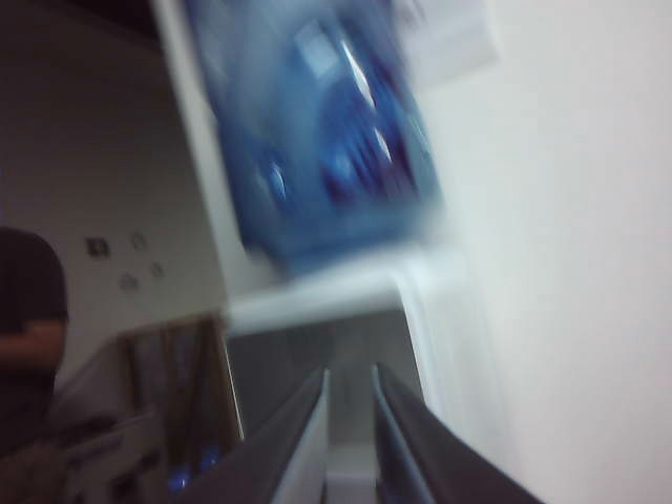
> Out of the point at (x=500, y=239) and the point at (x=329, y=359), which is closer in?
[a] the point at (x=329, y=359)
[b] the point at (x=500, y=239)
a
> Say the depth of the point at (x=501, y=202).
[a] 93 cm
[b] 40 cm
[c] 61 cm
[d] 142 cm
c
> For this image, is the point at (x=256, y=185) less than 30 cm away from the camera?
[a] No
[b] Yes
a
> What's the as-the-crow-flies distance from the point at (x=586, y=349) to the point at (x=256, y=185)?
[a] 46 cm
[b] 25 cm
a
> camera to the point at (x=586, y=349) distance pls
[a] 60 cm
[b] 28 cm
a
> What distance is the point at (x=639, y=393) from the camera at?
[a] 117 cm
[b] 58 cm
b
